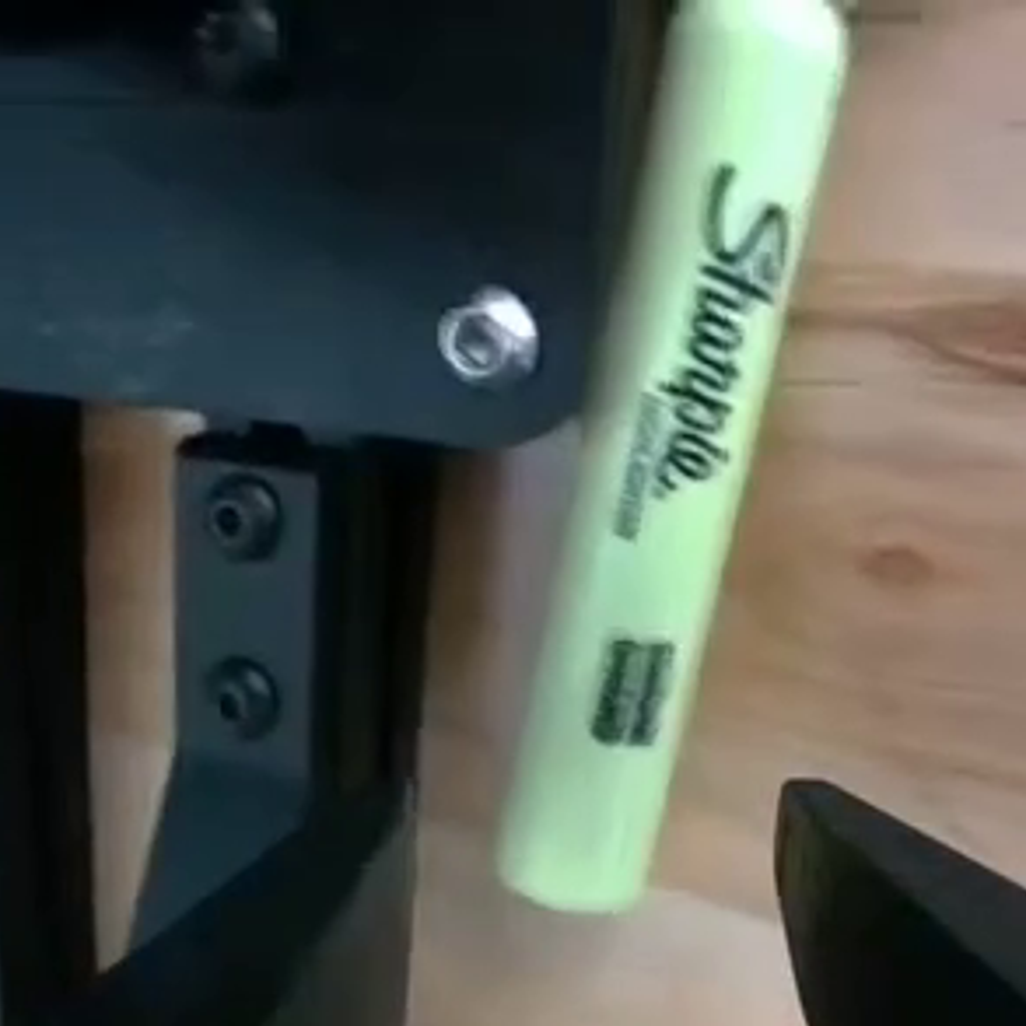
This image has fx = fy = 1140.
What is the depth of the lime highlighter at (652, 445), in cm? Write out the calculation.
Physical size ≈ 1.8 cm
Opposite edges: (583, 431), (751, 467)
Apparent size = √((751 − 583)² + (467 − 431)²) = 172 px
Depth = focal length × physical size ÷ apparent size = 1140 × 1.8 ÷ 172 = 11.9 cm
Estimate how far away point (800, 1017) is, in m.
0.140
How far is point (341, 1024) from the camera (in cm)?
7.7
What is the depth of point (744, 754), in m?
0.134
